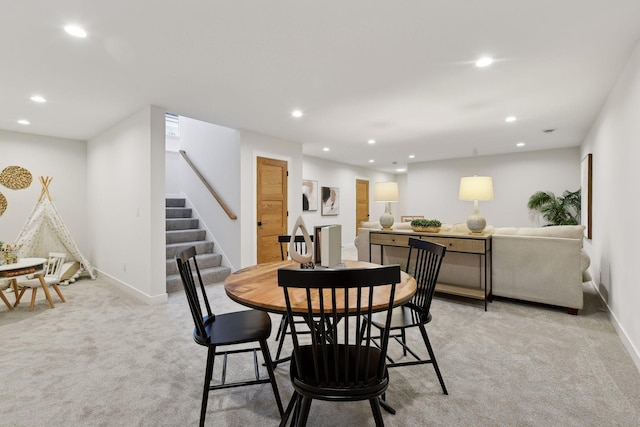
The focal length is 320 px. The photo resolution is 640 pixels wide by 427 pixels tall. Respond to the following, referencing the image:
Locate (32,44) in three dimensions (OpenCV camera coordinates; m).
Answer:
(-2.15, -1.27, 2.40)

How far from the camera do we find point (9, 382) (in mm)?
2148

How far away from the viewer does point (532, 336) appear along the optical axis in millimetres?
2818

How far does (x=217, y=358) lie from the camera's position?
2430mm

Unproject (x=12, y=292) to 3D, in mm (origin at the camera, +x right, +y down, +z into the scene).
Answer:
(-4328, 1112, 4504)

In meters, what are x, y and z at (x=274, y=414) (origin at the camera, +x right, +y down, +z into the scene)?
(-0.25, 1.11, 1.77)

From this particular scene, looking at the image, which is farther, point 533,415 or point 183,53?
point 183,53

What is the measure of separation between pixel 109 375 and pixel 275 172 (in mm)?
3808

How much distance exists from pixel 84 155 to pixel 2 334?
375 centimetres

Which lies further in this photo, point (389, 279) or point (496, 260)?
point (496, 260)

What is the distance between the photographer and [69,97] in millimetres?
3559

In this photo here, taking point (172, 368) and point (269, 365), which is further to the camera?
point (172, 368)

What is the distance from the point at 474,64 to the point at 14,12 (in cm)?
337

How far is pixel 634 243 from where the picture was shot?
2.44 meters

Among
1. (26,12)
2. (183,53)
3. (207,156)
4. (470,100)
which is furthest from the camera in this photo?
(207,156)

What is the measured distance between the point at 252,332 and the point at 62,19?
7.74 feet

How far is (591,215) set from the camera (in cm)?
451

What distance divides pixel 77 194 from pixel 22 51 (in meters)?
3.85

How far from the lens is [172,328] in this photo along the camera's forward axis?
10.1 ft

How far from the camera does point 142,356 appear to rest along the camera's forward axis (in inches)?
98.4

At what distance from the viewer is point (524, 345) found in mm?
2637

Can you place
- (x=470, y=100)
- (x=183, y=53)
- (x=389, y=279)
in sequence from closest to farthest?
(x=389, y=279)
(x=183, y=53)
(x=470, y=100)

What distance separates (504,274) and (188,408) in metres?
3.48
